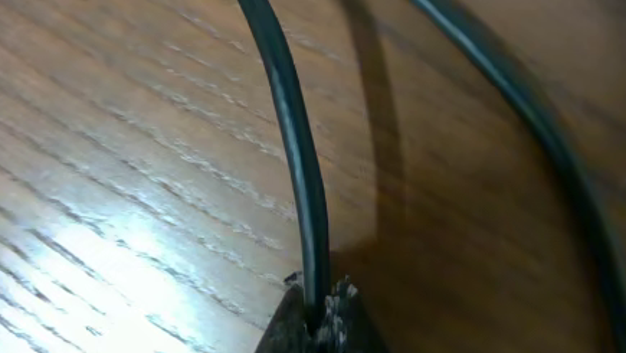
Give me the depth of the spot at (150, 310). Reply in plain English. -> Roughly 4.1 inches.
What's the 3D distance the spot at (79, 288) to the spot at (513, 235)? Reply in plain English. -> About 3.8 inches.
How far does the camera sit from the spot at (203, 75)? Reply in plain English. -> About 3.9 inches.
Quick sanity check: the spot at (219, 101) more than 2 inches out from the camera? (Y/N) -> Y.
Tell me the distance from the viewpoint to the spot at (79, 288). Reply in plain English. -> Estimated at 4.2 inches.
